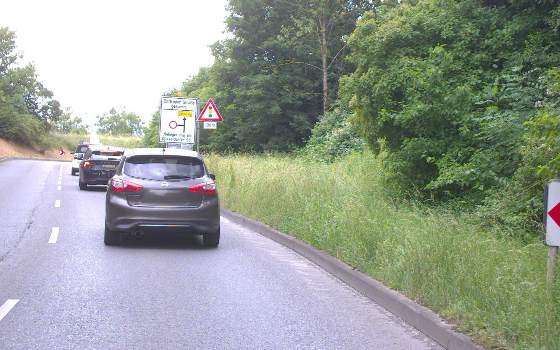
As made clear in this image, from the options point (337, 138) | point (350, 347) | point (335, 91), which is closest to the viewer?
point (350, 347)

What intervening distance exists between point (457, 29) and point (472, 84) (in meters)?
0.98

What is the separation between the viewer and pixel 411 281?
10.5 meters

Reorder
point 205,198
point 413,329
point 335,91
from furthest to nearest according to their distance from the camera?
1. point 335,91
2. point 205,198
3. point 413,329

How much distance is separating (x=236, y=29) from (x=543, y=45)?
1639 inches

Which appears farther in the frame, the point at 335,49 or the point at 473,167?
the point at 335,49

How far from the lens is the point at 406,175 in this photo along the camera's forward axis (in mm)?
18672

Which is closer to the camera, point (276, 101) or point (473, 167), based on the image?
point (473, 167)

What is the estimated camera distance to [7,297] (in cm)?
1054

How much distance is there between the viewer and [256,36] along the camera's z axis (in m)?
56.1

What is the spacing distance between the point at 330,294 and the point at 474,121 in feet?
20.1

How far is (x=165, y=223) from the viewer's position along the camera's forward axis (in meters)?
15.2

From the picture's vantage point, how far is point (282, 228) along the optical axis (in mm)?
18382

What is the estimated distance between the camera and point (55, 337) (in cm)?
835

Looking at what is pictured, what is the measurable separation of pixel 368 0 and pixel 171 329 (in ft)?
162

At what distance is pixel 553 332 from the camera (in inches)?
280

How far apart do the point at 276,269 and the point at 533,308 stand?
20.9 ft

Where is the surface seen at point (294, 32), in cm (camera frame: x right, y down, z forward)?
(68, -679, 4935)

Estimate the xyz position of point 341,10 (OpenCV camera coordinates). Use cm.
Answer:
(341, -905, 5706)

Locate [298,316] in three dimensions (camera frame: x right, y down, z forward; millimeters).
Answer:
(171, 1310, 9613)

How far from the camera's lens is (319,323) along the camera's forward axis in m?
9.45

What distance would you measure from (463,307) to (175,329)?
2.46m

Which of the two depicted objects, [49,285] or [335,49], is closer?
[49,285]
